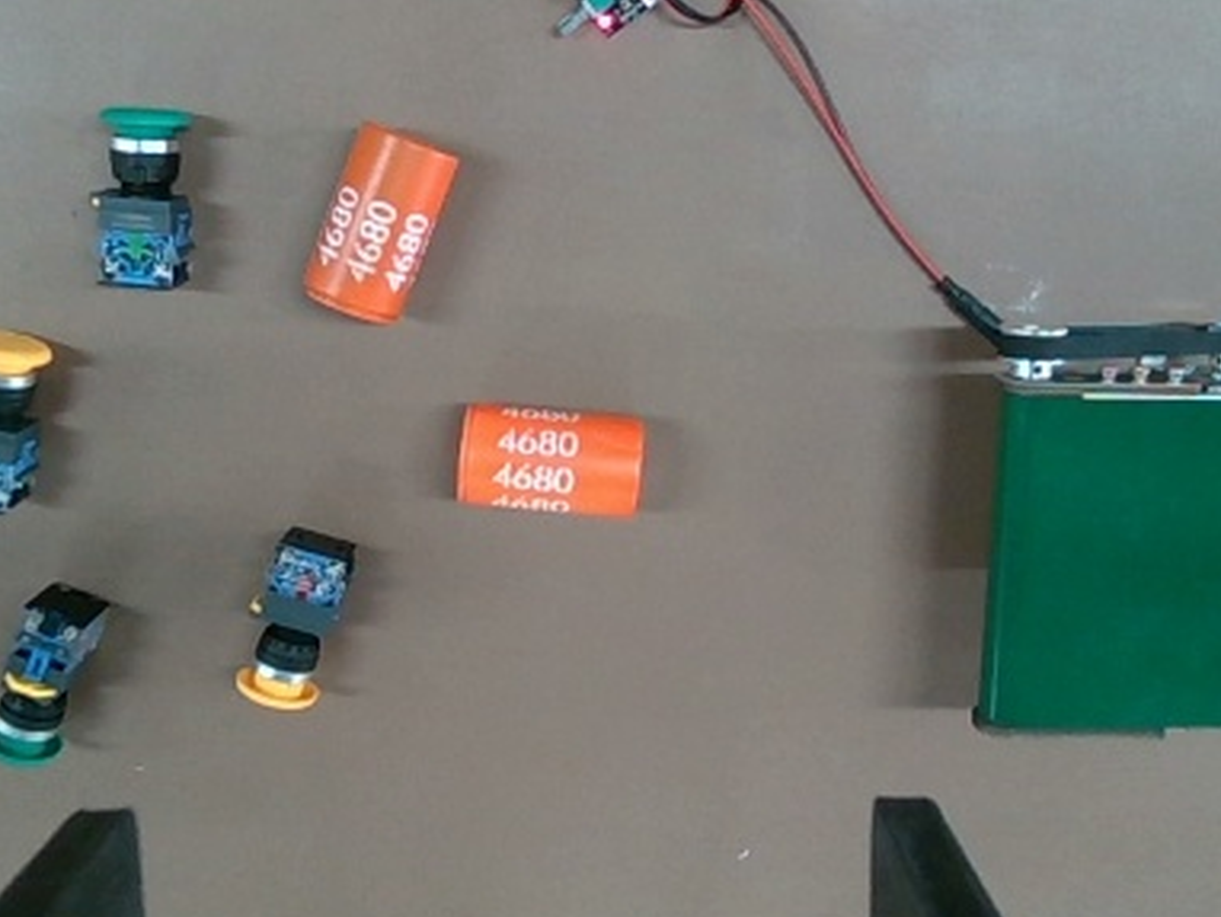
The object referred to as the orange cylinder near (378,222) is roughly 3 inches long.
